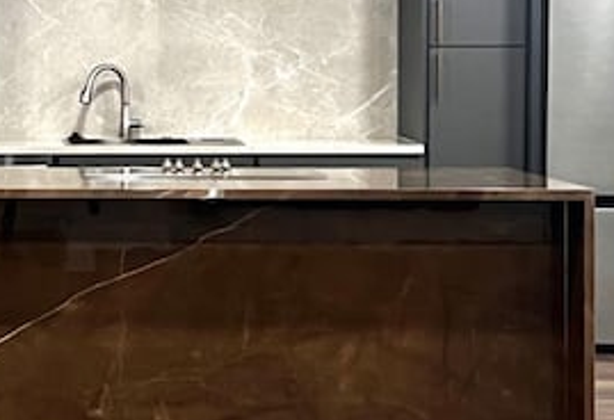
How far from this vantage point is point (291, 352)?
17.3 feet

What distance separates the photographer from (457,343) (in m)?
5.29

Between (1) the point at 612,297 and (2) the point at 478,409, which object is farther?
(1) the point at 612,297

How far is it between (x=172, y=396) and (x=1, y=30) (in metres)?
2.88

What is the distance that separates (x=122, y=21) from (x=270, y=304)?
2766mm

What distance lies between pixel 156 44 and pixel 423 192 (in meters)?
2.90

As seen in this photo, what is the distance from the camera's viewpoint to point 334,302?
17.2ft

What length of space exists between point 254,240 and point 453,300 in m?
0.60

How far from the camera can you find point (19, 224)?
205 inches

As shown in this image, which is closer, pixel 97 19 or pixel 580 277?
pixel 580 277

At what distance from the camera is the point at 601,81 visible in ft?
23.2

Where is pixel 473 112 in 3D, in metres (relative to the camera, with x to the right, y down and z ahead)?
(0.66, -0.38, 7.24)

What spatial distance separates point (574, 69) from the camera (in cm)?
708

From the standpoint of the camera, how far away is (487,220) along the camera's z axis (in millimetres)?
5280

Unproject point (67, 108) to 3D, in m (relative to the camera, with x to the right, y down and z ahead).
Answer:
(-1.02, -0.43, 7.71)

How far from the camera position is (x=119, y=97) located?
7.71m

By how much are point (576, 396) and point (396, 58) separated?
9.22ft

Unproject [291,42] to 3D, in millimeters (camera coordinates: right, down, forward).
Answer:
(-68, -716, 7752)

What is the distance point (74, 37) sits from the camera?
7.70 metres

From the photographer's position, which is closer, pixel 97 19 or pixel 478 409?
pixel 478 409

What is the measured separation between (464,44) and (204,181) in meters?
2.24
